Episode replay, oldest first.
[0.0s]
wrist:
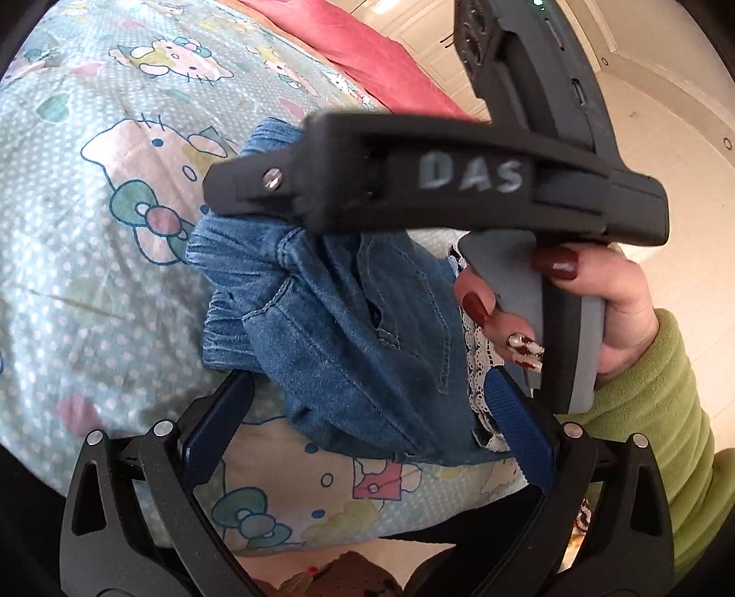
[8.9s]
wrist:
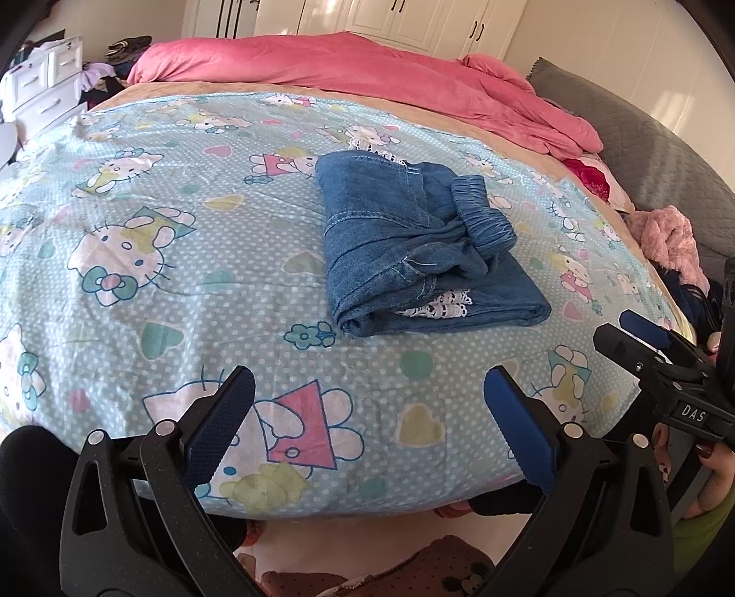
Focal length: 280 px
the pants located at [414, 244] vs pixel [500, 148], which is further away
Pixel [500, 148]
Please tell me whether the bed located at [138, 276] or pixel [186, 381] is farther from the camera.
The bed located at [138, 276]
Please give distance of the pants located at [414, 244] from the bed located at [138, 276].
Approximately 185 millimeters
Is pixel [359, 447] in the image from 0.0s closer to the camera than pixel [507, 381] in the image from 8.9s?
No
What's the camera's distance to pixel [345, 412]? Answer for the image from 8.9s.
Approximately 144 millimeters
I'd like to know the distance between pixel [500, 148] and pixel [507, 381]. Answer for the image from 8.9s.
Approximately 767 millimeters
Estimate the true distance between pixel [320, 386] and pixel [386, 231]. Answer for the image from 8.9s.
Approximately 95 millimeters
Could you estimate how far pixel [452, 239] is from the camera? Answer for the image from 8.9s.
Approximately 182 millimeters
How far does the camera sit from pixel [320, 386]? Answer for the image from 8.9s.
Approximately 148 millimeters
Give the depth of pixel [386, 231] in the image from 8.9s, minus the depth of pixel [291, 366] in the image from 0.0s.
73 millimeters
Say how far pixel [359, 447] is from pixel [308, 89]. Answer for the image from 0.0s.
Approximately 386 millimeters
